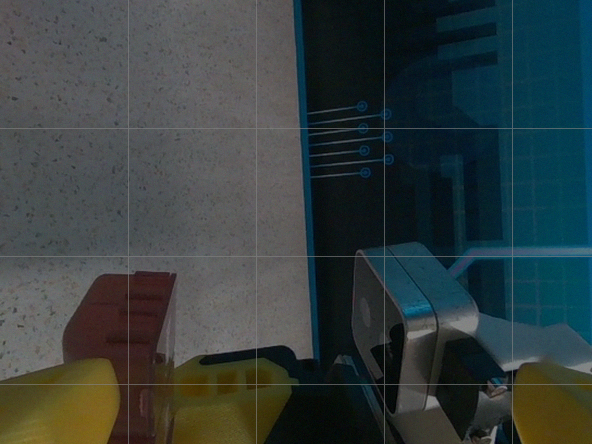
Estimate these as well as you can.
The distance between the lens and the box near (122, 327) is 101 millimetres.
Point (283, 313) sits 589 millimetres from the camera.
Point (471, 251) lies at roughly 641 millimetres from the camera.
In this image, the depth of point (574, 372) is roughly 78 millimetres.
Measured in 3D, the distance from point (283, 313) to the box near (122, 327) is 499 millimetres.
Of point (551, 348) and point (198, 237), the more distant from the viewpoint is point (198, 237).
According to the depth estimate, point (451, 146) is 650 millimetres from the camera.
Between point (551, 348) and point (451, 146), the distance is 583 millimetres.
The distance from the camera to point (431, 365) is 116 millimetres.
